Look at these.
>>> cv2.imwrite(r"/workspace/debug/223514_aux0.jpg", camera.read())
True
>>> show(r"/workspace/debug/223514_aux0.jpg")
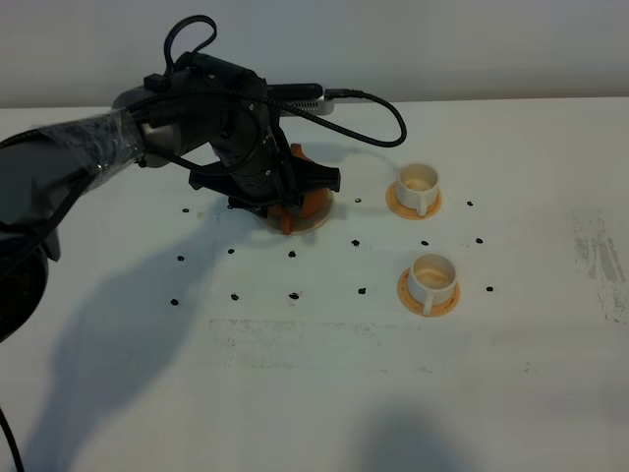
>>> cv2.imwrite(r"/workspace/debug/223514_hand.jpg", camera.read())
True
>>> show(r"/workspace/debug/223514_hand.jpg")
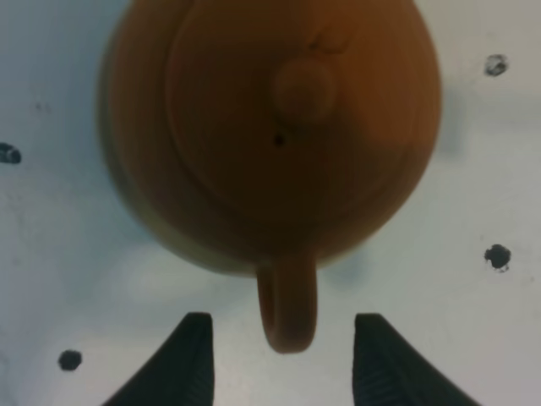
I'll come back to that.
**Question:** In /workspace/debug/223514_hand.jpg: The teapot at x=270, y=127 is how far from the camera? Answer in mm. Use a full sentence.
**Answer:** Looking through the camera, the teapot at x=270, y=127 is about 110 mm away.

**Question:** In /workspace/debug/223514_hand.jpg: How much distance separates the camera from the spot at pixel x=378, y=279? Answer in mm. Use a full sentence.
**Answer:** The spot at pixel x=378, y=279 is at a depth of 188 mm.

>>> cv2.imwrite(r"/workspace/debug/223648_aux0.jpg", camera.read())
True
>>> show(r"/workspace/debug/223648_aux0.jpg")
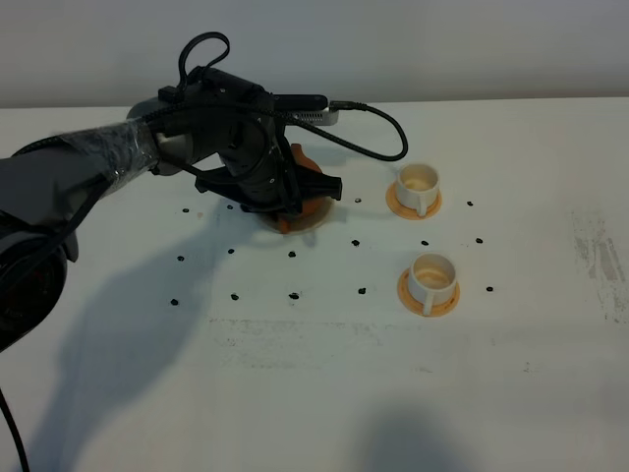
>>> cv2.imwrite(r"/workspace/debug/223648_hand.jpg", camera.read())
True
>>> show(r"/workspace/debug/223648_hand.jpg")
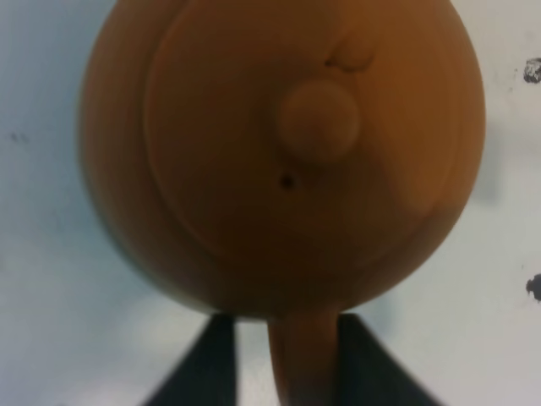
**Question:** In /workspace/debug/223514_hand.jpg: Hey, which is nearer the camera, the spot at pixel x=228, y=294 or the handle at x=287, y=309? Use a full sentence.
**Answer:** The nearer to the camera, of the spot at pixel x=228, y=294 and the handle at x=287, y=309, is the handle at x=287, y=309.

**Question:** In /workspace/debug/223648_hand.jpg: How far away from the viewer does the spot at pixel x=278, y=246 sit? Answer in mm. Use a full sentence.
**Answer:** The camera is separated from the spot at pixel x=278, y=246 by 93 mm.

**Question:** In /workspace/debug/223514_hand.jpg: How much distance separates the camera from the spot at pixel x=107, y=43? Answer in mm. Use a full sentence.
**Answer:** Seen from the camera, the spot at pixel x=107, y=43 lies at a depth of 171 mm.

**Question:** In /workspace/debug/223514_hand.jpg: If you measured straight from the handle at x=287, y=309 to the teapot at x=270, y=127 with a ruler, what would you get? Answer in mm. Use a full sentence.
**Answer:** Measured in 3D, the distance from the handle at x=287, y=309 to the teapot at x=270, y=127 is 48 mm.

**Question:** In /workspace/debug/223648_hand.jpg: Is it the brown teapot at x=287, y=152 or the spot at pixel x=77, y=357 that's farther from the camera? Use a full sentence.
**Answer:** Ranking the brown teapot at x=287, y=152 and the spot at pixel x=77, y=357 by depth, the farther comes out as the spot at pixel x=77, y=357.

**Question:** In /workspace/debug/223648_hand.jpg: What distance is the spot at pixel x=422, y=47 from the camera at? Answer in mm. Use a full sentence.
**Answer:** From the look of it, the spot at pixel x=422, y=47 is 95 mm from the camera.

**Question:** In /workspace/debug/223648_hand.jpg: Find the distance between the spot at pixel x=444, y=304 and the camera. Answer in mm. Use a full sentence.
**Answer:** The camera sees the spot at pixel x=444, y=304 at a depth of 167 mm.

